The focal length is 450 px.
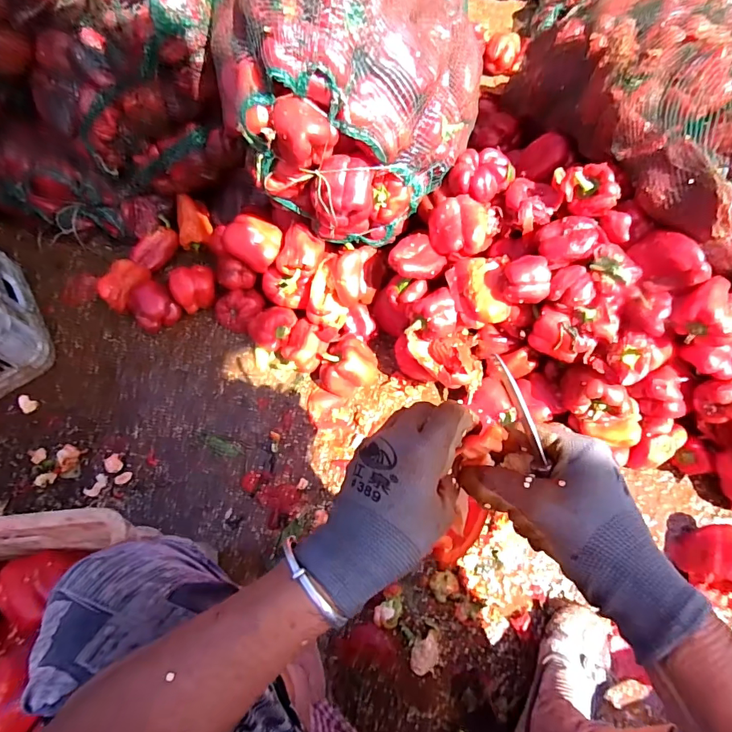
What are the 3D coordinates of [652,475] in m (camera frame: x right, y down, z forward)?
(0.465, 0.178, 0.734)

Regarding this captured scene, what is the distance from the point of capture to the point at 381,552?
0.27 meters

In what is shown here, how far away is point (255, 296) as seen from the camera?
892 mm

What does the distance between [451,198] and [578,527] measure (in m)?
0.59

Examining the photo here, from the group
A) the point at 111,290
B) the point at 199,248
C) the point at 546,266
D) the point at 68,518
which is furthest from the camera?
the point at 199,248

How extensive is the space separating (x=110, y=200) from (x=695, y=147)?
105.0 centimetres

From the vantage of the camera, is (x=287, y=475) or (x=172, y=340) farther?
(x=172, y=340)

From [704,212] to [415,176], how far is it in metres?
0.39

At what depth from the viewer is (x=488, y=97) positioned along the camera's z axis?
3.510 feet

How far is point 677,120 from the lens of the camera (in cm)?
60.3

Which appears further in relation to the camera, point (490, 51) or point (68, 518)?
point (490, 51)

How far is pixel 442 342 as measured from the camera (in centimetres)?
74.4

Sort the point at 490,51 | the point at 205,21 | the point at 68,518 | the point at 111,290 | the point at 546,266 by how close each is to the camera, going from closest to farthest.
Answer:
the point at 68,518, the point at 546,266, the point at 205,21, the point at 111,290, the point at 490,51

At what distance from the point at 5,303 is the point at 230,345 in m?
0.43

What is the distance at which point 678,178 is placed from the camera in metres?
0.60

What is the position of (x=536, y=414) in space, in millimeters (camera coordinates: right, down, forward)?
(273, 79, 724)

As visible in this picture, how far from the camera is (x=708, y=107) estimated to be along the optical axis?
0.59 metres

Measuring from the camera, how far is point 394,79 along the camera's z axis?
618 mm

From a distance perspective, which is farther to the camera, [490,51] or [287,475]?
[490,51]

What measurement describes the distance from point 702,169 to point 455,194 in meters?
0.33

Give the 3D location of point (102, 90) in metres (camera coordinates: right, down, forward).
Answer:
(-0.453, -0.473, 0.787)

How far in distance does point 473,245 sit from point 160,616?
62.2 centimetres

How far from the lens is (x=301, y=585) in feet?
0.87
